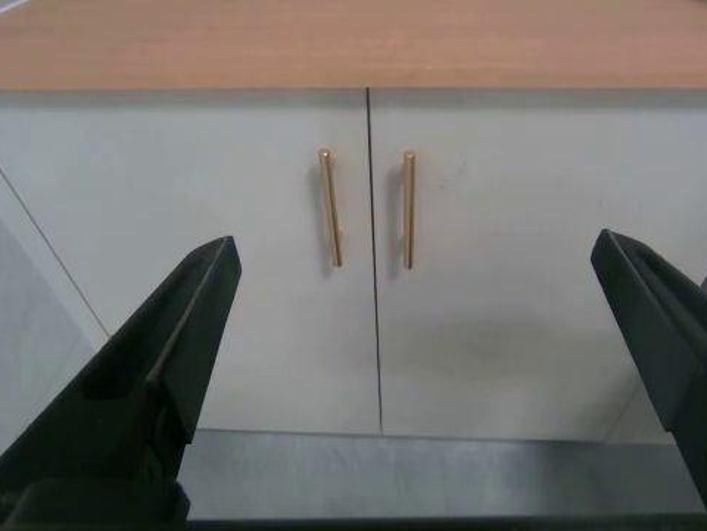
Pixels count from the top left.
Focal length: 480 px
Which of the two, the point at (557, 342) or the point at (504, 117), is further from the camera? The point at (557, 342) is the more distant one.
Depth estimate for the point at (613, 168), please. 41.4 cm, roughly.
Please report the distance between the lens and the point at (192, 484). I'd say 85.6 cm.
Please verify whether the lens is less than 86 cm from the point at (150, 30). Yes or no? Yes.
